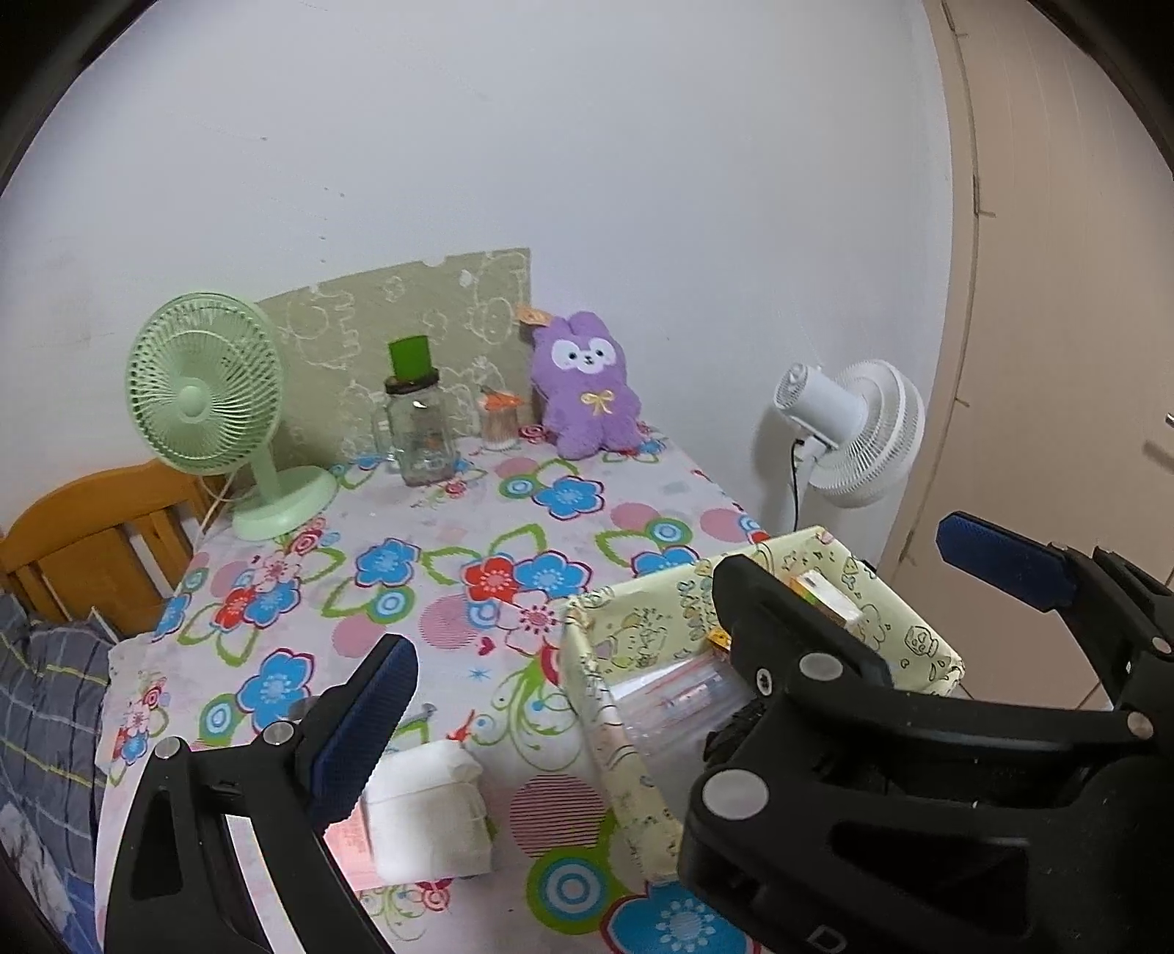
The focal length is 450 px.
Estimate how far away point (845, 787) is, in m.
0.044
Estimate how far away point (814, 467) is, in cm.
76.1
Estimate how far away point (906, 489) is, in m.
1.107
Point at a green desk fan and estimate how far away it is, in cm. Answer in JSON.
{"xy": [221, 419], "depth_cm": 35.2}
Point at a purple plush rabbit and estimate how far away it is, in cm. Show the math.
Location: (580, 372)
Opposite edges: (543, 395), (626, 375)
Size in pixels = √((626 - 543)² + (395 - 375)²) = 85 px
True size ≈ 11.9 cm
Depth = focal length · true size / size in pixels = 450 · 11.9 / 85 = 63.0 cm
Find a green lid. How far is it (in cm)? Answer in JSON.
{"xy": [409, 352], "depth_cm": 48.5}
